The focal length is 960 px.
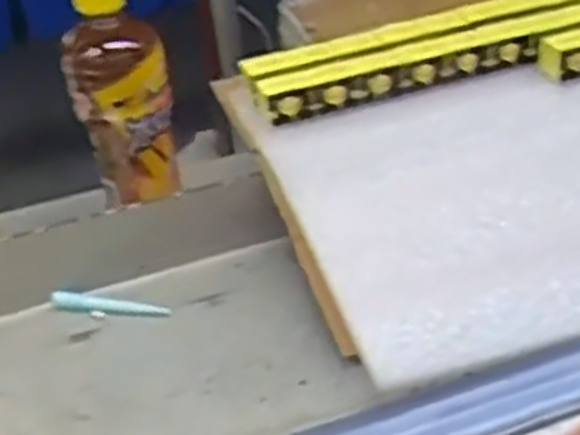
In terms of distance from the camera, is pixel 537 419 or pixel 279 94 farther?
pixel 279 94

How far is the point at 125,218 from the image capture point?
543 millimetres

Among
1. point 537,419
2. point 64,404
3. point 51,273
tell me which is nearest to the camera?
point 537,419

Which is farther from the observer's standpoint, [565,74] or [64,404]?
[565,74]

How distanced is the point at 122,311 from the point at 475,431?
0.211m

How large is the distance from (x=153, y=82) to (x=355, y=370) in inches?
12.33

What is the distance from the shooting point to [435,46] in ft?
1.970

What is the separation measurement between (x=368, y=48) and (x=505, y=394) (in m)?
0.257

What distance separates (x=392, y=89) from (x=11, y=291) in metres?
0.255

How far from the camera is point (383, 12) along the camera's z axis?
74.3cm

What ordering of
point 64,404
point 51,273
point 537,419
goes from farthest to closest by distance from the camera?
point 51,273, point 64,404, point 537,419

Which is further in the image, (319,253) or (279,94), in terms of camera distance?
(279,94)

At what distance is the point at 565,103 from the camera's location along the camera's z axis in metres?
0.570

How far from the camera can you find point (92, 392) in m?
0.490

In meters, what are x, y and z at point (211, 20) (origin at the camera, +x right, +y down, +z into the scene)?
(-0.091, -0.231, 1.149)

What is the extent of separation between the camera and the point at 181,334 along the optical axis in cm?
52.3

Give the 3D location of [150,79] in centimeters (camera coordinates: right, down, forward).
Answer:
(-9.8, -9.8, 69.7)

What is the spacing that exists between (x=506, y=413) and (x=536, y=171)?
0.158 meters

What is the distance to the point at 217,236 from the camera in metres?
0.565

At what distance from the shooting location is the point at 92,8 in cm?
68.1

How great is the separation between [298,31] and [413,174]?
0.266 m

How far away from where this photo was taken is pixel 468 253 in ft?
1.650

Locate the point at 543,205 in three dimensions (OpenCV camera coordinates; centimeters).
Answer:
(14.2, -0.7, 52.6)
